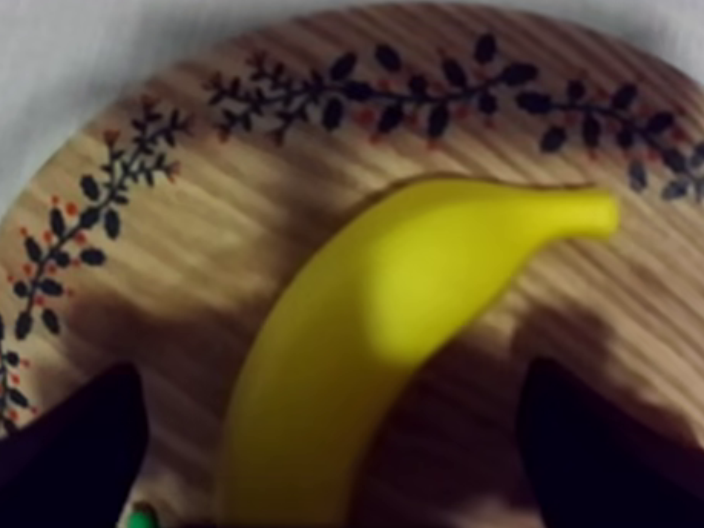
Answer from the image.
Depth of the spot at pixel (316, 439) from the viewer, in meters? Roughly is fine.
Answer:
0.11 meters.
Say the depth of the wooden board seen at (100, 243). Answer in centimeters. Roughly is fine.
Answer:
14 centimeters.
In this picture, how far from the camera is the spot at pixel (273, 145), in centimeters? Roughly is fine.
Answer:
14 centimeters.
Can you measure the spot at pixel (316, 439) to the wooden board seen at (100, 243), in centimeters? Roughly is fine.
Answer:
8 centimeters.
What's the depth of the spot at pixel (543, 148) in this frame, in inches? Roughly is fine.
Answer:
5 inches.
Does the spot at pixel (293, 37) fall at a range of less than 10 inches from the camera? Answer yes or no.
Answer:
Yes.
